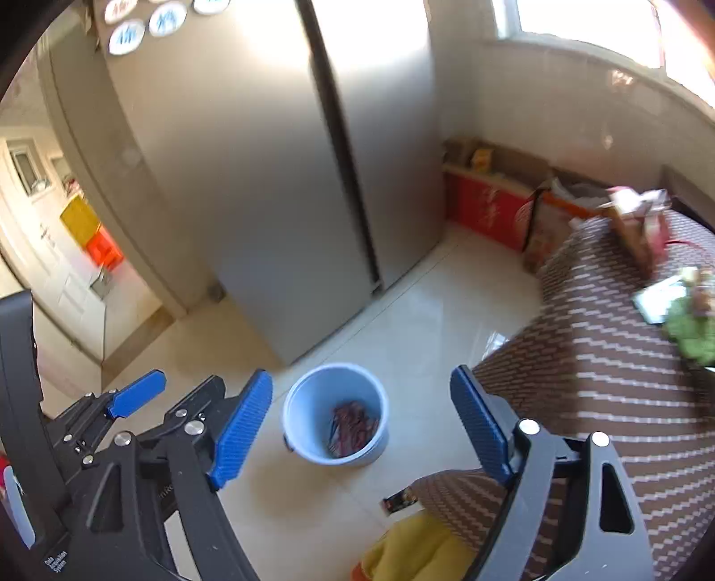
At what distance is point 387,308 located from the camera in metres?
1.060

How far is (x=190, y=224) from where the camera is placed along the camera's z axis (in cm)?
48.8

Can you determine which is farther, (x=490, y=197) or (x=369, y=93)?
(x=490, y=197)

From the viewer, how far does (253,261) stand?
64.5cm

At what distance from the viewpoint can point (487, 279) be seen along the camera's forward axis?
1.054 metres

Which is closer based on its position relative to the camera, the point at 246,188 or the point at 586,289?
the point at 586,289

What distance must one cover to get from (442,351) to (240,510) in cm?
87.4

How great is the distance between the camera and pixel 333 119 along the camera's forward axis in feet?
1.897

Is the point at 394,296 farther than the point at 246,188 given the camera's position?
Yes

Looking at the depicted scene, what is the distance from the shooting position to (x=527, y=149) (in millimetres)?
927

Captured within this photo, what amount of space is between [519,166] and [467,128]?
0.318 meters

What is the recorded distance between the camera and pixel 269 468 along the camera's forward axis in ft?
2.386

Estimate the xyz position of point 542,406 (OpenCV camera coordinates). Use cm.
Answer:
(11.9, 6.9, 14.1)

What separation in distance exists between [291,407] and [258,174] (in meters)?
0.542

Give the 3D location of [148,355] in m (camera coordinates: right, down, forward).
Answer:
(-1.166, 0.299, 1.170)

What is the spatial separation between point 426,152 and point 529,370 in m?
0.904

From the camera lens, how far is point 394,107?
0.659 m

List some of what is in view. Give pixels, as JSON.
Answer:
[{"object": "brown patterned table", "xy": [626, 358]}]
